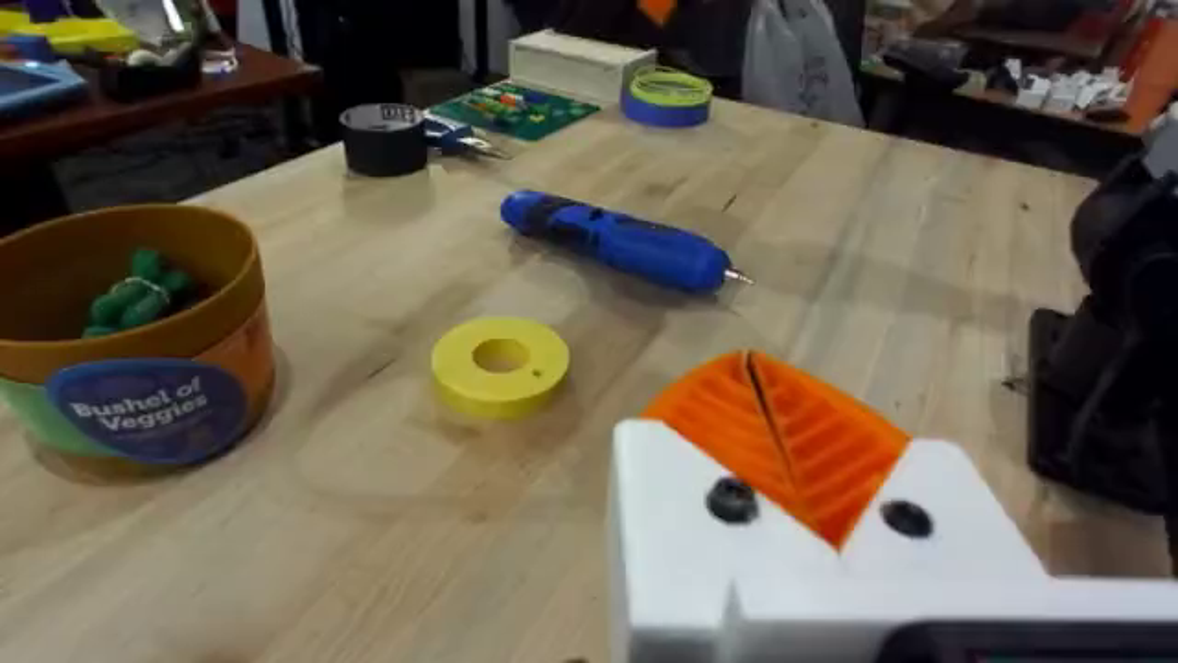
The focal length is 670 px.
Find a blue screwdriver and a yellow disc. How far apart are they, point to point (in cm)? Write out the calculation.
Blue screwdriver: pixel (665, 255), depth: about 51.7 cm
Yellow disc: pixel (501, 356), depth: about 45.0 cm
Offset in the image plane: about 14.1 cm
Depth offset = 51.7 - 45.0 = 6.7 cm
Total distance = sqrt(offset in the image plane^2 + depth offset^2) = sqrt(14.1^2 + 6.7^2) = 15.6 cm
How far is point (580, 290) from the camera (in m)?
0.53
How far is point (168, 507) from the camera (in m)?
0.34
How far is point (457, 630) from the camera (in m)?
0.30
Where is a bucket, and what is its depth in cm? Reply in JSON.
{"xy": [144, 396], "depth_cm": 31.6}
